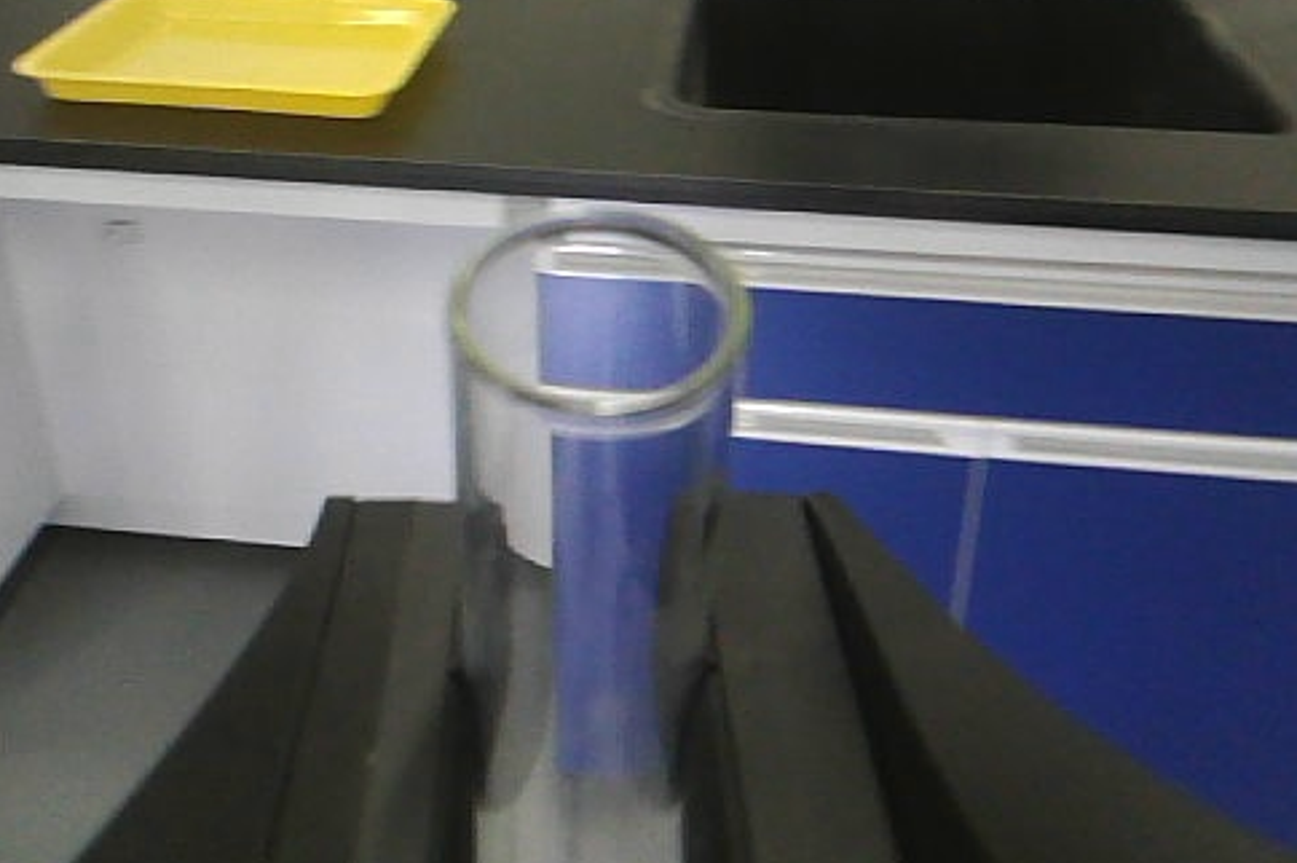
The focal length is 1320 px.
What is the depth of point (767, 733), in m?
0.09
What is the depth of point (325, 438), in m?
1.59
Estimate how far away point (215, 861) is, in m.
0.07
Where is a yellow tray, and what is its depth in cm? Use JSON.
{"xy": [314, 52], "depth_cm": 122.6}
